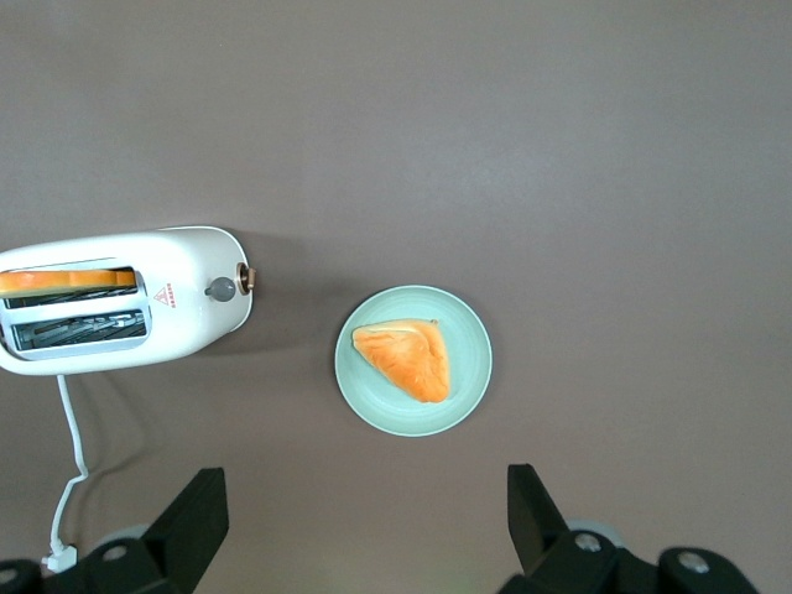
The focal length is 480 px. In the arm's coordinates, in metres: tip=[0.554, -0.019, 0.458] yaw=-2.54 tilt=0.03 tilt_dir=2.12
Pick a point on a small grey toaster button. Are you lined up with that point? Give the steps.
Small grey toaster button: pixel (220, 288)
Going straight down, the gripper lands at: (396, 282)
Gap right in the image ~ -0.167 m
Gap up in the image ~ 0.016 m
Image right, in the arm's axes = (cos(yaw), sin(yaw)) = (cos(-2.54), sin(-2.54)) = (-0.824, -0.566)
Image up, in the arm's axes = (-sin(yaw), cos(yaw)) = (0.566, -0.824)
Move = gap right * image right + gap up * image up = -0.167 * (-0.824, -0.566) + 0.016 * (0.566, -0.824) = (0.147, 0.081) m
New position = tip + move = (0.554, -0.019) + (0.147, 0.081) = (0.701, 0.062) m
Length of the move = sqrt(0.147**2 + 0.081**2) = 0.168 m
Lined up (within 0.02 m)? 0.168 >= 0.02, so no
